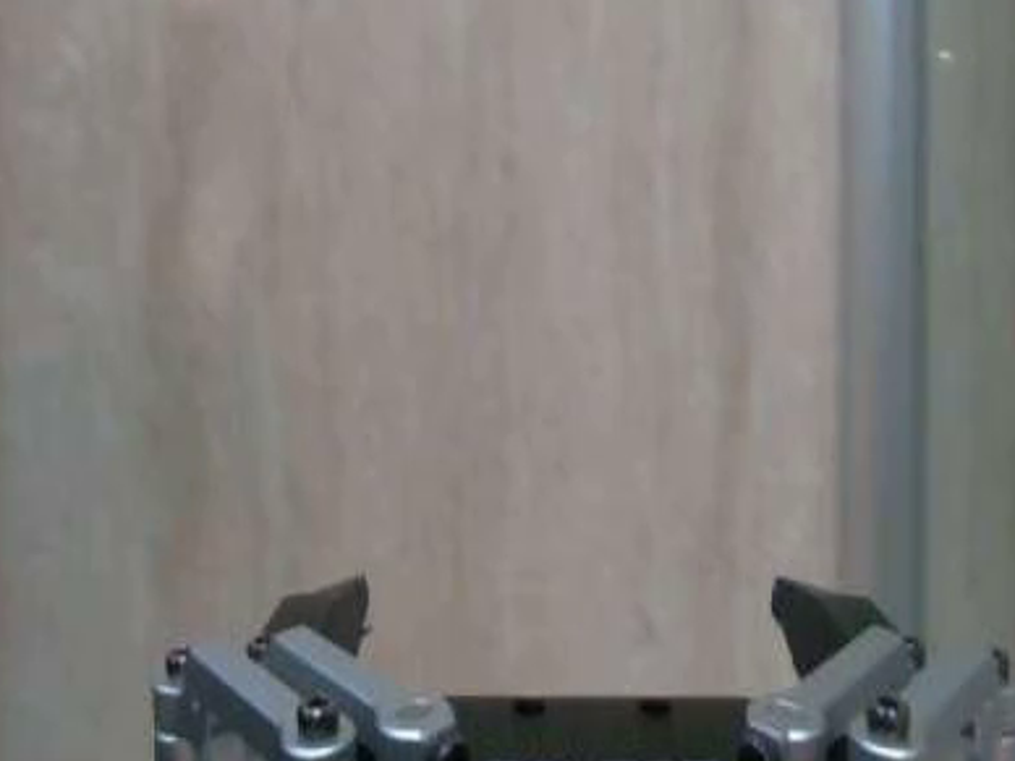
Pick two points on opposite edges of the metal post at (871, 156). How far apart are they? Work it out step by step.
True size ≈ 4.9 cm
Edges: (843, 156), (924, 156)
Apparent size = 924 − 843 = 81 px
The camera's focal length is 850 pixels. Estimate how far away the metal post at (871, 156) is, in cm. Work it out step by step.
Depth = focal length × true size / apparent size = 850 × 4.9 / 81 = 51.4 cm
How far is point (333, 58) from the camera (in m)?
0.471
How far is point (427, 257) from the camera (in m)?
0.488
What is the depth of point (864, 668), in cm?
14.7
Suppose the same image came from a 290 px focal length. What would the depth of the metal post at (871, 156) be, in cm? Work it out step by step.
Depth = focal length × true size / apparent size = 290 × 4.9 / 81 = 17.5 cm
